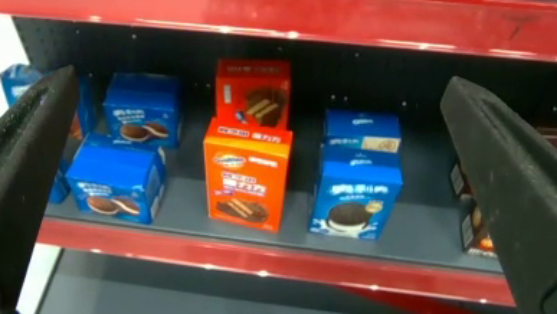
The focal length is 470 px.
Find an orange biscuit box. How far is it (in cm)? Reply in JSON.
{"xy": [246, 151], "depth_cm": 56.5}
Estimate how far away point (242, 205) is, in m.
0.65
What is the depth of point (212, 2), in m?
0.36
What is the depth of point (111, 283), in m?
1.05
